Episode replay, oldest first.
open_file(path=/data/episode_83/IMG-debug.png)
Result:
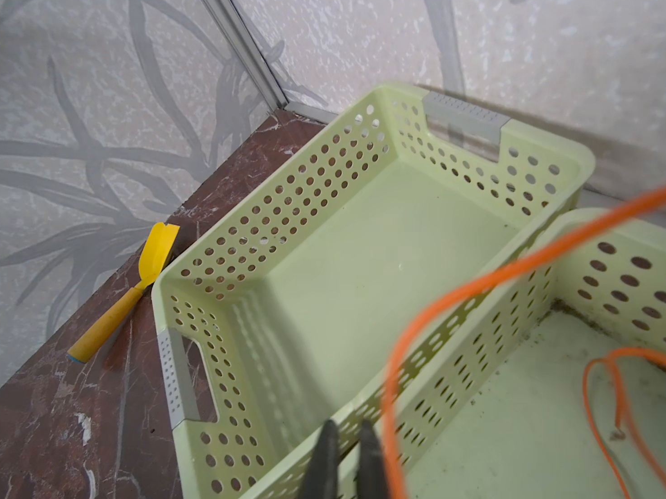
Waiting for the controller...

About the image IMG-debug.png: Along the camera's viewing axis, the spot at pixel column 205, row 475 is 0.178 meters out.
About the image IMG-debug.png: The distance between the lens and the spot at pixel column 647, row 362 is 0.172 meters.
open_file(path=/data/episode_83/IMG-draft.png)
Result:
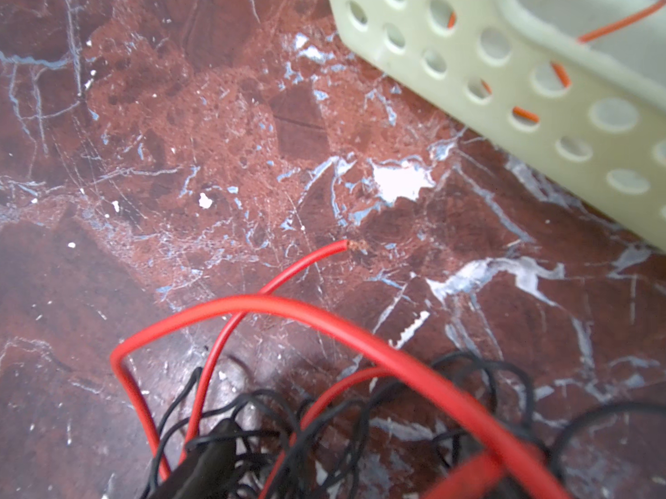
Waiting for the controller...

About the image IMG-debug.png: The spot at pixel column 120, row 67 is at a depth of 0.469 meters.
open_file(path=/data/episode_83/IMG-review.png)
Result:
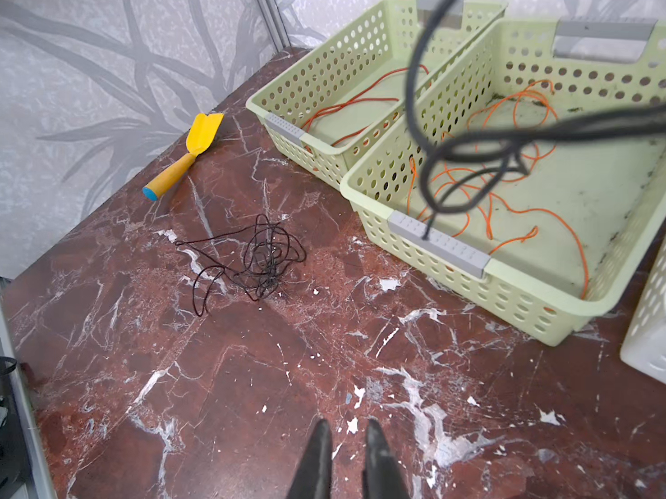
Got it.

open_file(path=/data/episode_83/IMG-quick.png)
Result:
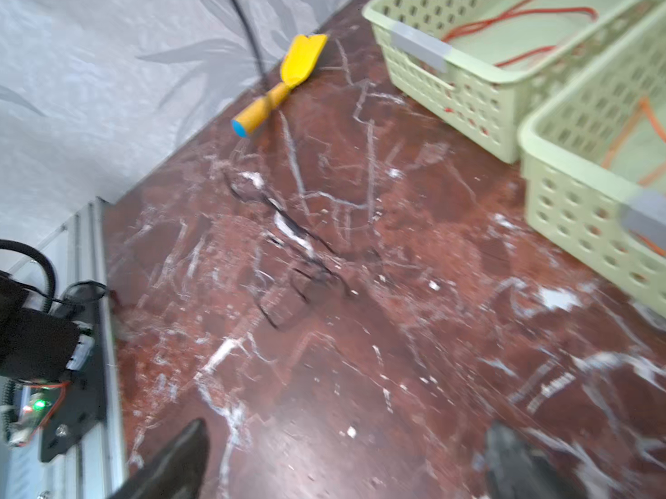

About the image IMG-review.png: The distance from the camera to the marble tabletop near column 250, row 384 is 0.290 meters.
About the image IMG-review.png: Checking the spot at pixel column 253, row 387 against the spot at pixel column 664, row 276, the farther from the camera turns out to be the spot at pixel column 253, row 387.
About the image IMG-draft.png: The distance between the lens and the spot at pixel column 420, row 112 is 0.114 meters.
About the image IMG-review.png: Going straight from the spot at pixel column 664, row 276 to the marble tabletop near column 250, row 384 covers 0.317 meters.
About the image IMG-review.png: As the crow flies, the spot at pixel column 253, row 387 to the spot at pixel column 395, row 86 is 0.452 meters.
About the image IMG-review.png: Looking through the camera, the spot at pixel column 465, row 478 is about 0.202 meters away.
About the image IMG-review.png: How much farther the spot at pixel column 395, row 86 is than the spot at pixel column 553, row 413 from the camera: 0.283 meters.
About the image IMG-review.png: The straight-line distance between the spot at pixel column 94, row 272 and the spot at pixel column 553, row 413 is 0.579 meters.
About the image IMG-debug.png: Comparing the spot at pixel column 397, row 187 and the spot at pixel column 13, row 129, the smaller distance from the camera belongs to the spot at pixel column 397, row 187.
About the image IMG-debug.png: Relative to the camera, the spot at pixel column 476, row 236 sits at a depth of 0.259 meters.
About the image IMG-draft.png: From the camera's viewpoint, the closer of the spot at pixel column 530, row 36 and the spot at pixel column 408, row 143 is the spot at pixel column 530, row 36.
